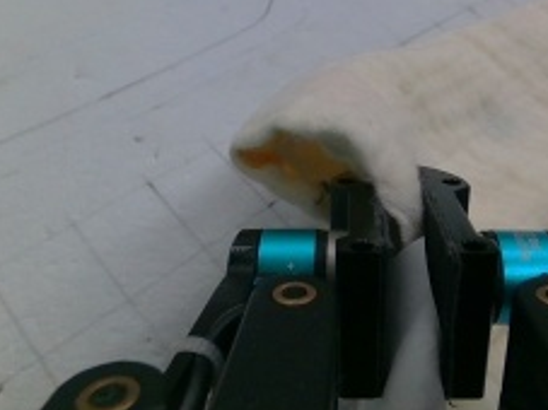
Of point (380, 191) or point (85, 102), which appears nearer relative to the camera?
point (380, 191)

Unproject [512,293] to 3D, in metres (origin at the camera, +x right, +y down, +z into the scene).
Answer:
(0.036, 0.014, 0.076)

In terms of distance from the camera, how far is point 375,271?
7.8 cm

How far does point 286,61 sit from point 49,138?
0.07 m

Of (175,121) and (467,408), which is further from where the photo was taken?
(175,121)

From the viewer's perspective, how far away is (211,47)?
169 millimetres

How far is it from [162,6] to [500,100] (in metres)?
0.11

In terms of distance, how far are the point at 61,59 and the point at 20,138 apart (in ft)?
0.10

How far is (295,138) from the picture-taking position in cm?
9.7

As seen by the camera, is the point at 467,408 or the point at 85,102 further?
the point at 85,102

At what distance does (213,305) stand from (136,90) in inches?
3.79

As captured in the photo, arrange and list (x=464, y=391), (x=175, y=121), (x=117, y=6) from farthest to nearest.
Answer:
(x=117, y=6)
(x=175, y=121)
(x=464, y=391)

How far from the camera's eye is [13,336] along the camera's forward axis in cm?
11.5

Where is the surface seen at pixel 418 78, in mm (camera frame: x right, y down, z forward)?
(37, -32, 129)

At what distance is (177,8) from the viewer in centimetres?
17.8

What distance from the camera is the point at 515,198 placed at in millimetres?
103

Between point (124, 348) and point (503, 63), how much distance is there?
0.12 m

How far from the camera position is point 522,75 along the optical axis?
0.14 m

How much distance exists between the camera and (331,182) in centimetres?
9.9

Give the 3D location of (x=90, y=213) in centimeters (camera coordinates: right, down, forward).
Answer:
(-4.3, 0.2, 13.2)

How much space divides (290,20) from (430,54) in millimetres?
60

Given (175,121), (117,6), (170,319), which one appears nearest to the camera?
(170,319)

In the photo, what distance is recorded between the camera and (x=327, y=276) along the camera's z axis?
0.08 m
